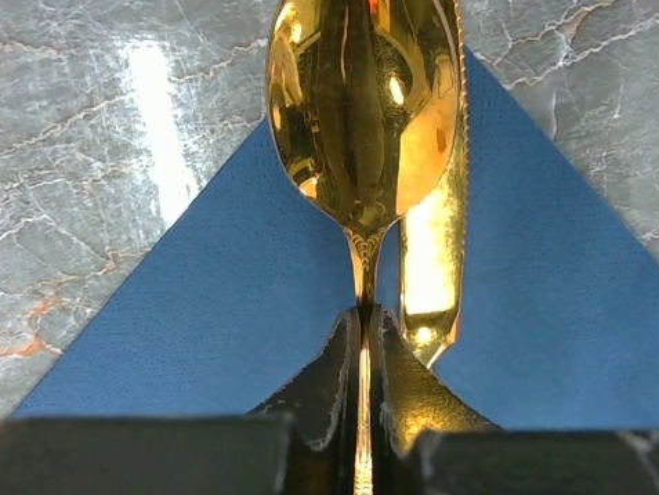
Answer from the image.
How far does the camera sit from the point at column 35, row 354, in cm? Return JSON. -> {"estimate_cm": 17.1}
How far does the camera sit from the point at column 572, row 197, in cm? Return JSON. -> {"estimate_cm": 15.2}
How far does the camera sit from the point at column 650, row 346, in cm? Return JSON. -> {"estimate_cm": 17.6}
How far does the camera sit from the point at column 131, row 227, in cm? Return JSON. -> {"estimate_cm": 15.4}
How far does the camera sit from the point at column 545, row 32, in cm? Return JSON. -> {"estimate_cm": 13.3}
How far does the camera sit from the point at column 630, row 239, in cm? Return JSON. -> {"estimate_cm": 15.8}
